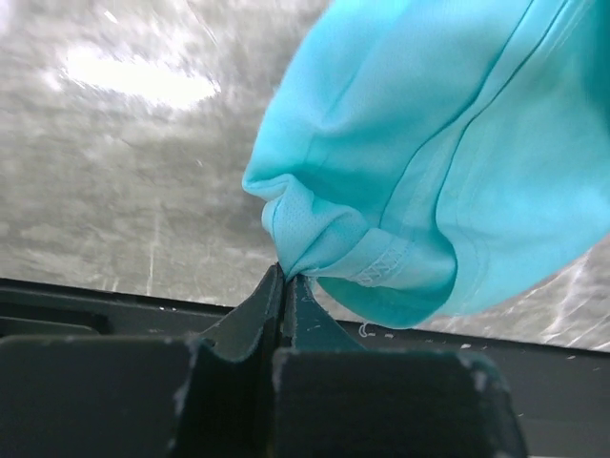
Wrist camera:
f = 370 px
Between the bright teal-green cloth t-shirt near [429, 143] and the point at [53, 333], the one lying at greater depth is the point at [53, 333].
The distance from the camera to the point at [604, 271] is 21 centimeters.
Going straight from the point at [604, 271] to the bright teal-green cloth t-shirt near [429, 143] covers 14 centimeters.
